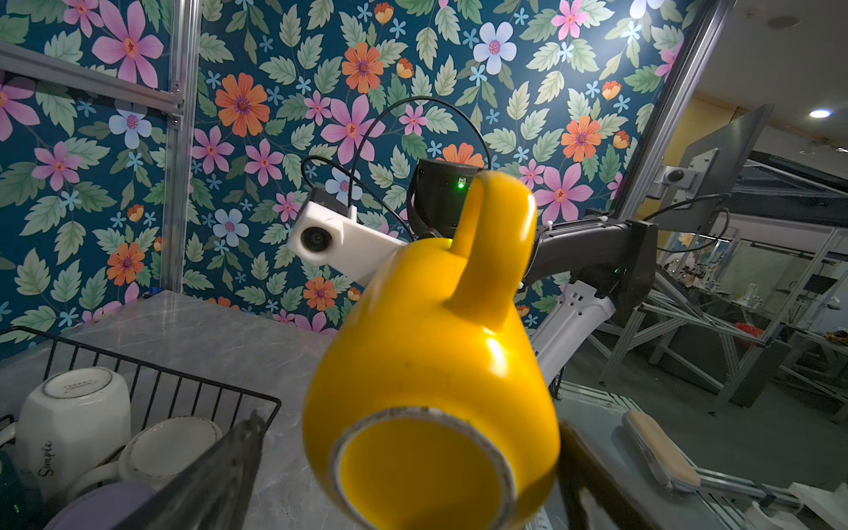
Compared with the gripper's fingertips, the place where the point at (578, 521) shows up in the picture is lower.
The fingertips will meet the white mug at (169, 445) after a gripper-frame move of 0.23 metres to the left, 0.19 metres down and 0.13 metres forward.
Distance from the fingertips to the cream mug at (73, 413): 0.36 metres.
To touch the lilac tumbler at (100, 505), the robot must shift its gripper 0.20 metres to the left, 0.13 metres down and 0.05 metres forward.
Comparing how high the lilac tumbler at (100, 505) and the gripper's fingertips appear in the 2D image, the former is lower.
